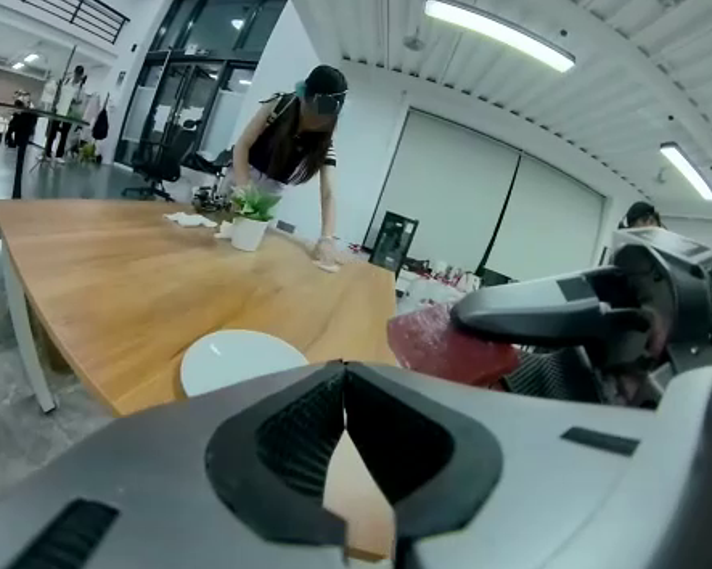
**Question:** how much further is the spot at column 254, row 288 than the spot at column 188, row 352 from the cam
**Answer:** 0.24 metres

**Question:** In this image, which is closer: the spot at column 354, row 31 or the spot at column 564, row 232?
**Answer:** the spot at column 354, row 31

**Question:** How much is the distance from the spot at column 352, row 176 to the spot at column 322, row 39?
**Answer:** 1.83 metres

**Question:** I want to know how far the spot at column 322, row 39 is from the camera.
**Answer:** 1.91 metres

